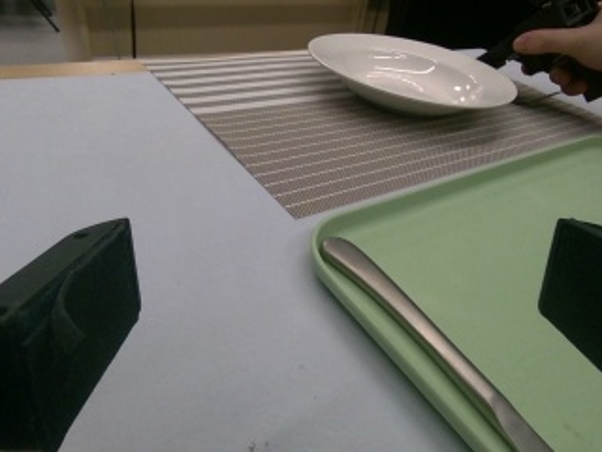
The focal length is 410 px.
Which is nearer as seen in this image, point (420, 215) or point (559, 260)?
point (559, 260)

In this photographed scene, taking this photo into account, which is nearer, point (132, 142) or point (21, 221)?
point (21, 221)

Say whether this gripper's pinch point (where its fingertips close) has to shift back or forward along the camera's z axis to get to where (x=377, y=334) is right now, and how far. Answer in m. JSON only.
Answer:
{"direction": "forward", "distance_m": 0.061}

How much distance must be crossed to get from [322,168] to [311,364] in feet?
0.535

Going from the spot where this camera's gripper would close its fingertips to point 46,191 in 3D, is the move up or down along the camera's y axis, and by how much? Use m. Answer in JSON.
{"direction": "up", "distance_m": 0.022}

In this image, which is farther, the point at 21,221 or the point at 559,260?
the point at 21,221

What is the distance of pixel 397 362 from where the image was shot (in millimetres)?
166

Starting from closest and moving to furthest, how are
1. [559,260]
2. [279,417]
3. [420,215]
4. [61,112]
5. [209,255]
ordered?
[559,260], [279,417], [209,255], [420,215], [61,112]

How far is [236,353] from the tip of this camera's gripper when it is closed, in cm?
8.4

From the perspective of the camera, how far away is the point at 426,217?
0.858ft

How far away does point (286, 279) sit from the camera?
0.673 ft

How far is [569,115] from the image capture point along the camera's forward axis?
47.6 centimetres

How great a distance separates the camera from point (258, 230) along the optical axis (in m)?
0.232

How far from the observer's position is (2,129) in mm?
279

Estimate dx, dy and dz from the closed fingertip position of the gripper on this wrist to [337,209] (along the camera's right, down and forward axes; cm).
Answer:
(1.5, -1.2, 14.8)

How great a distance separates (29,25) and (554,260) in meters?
3.433

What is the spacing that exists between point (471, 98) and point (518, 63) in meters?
0.305

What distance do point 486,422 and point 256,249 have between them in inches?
5.12

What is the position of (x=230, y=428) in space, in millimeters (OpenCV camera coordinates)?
(-25, 72, 145)

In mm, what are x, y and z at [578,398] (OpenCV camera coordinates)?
(117, 73, 172)

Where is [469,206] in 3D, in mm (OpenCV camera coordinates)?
(115, -14, 280)

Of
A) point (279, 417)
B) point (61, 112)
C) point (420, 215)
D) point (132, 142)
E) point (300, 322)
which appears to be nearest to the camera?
point (279, 417)

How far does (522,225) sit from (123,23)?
1.471m

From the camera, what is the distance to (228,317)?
182 millimetres

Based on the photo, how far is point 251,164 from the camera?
11.30 inches

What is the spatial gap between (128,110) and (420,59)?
33.8 cm

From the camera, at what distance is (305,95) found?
407 mm
